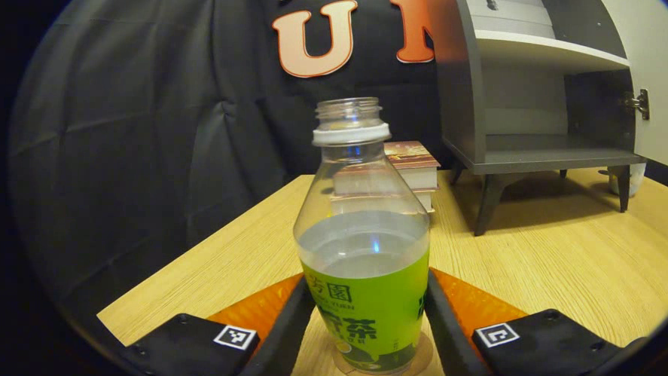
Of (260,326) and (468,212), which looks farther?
(468,212)

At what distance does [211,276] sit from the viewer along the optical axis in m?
0.311

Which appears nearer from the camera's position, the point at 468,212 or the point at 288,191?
the point at 468,212

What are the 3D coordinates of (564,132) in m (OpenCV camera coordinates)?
(0.578, -0.141, 0.382)

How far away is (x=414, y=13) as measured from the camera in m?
0.507

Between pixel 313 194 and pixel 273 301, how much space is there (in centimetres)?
6.9

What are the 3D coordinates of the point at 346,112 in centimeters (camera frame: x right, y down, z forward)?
(0.5, -3.5, 9.5)

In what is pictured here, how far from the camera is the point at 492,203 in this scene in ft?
0.998

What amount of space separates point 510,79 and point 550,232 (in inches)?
15.50

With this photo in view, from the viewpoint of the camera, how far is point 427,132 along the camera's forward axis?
65.6 centimetres

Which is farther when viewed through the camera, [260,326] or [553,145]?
[553,145]

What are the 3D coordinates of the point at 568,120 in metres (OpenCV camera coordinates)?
(0.586, -0.174, 0.365)

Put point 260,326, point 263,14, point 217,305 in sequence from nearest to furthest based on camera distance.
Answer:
point 260,326 → point 217,305 → point 263,14

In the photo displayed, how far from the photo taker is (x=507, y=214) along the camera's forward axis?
34.9 centimetres

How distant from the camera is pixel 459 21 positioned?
215 millimetres

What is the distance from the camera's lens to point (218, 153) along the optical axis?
78.4 centimetres

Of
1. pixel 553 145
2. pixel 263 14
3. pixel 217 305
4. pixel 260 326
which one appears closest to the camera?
pixel 260 326

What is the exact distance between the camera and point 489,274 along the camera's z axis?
9.23 inches

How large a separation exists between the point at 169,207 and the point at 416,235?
760mm

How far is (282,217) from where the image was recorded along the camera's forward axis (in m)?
0.506

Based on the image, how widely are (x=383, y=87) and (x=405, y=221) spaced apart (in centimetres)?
66.0

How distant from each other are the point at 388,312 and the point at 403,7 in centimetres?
81.7

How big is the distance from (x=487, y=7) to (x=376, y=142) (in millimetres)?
659
